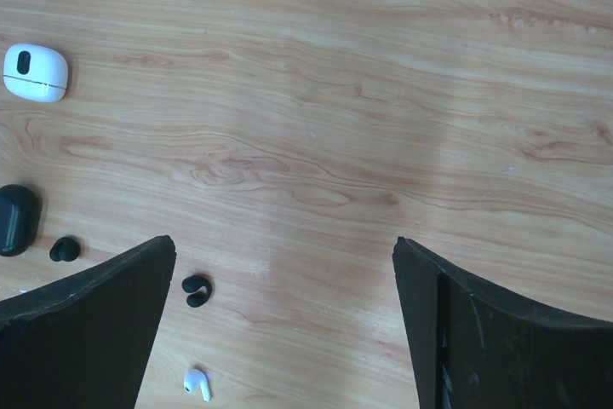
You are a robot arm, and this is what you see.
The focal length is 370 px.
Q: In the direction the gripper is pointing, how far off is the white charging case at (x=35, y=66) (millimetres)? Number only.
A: 191
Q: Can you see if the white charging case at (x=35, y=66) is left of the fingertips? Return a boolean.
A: true
